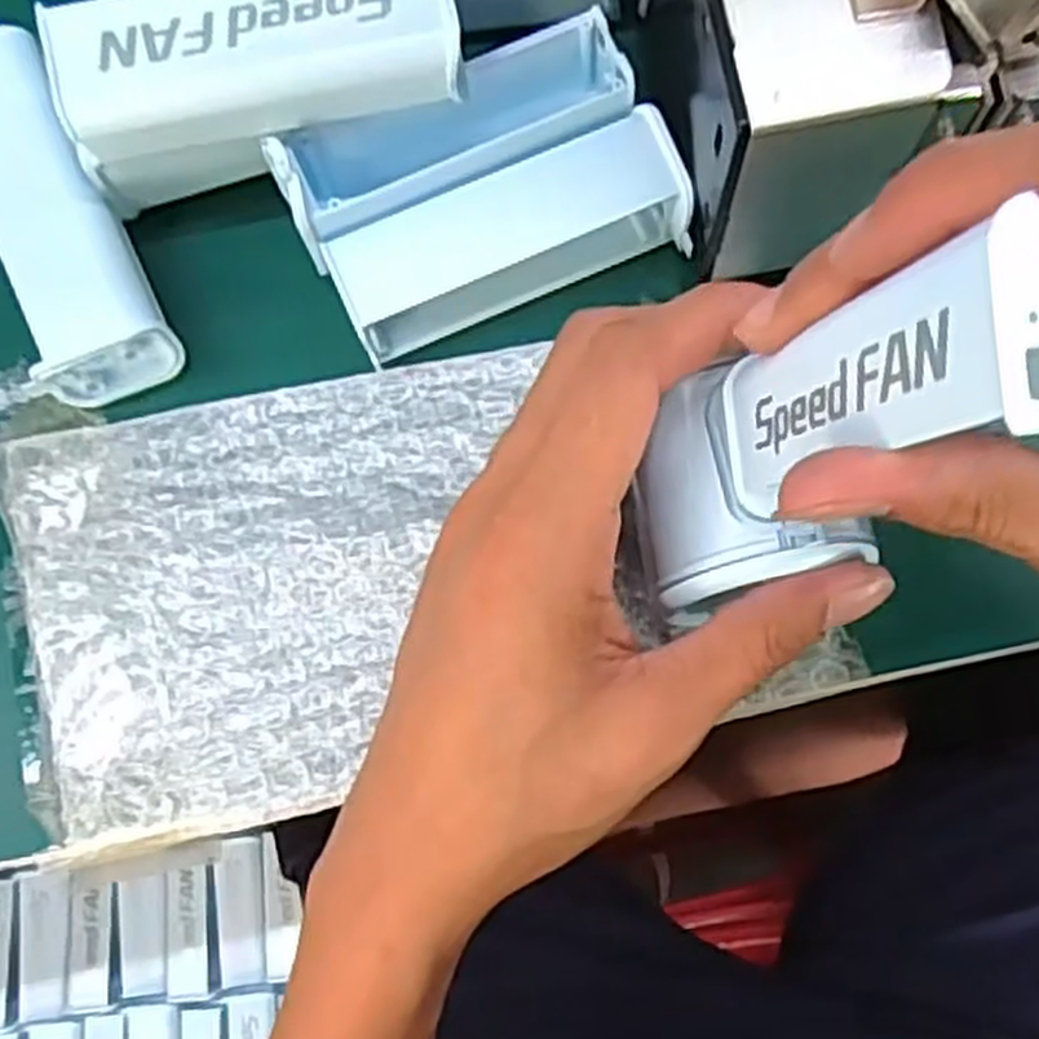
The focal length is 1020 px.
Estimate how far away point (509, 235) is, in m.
0.278
